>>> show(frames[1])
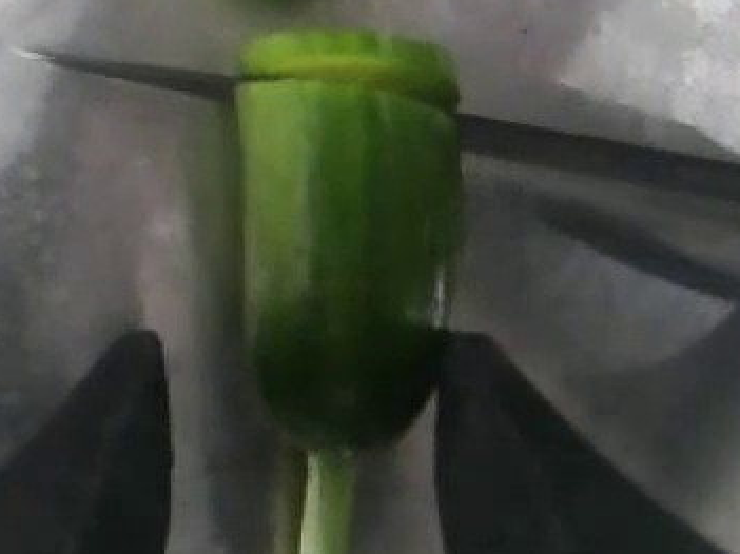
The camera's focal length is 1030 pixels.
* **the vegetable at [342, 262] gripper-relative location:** Right: 4 millimetres; up: 21 millimetres; back: 5 millimetres
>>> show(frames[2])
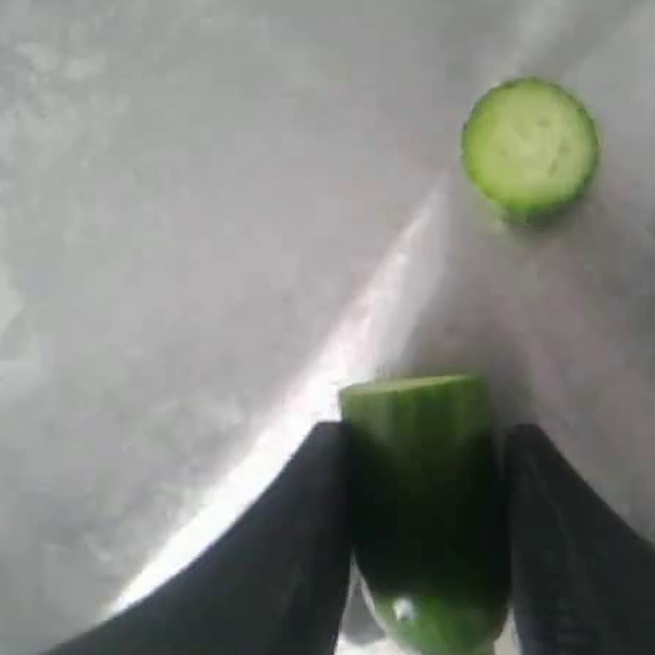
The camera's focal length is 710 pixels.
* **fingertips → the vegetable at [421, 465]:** 12 millimetres
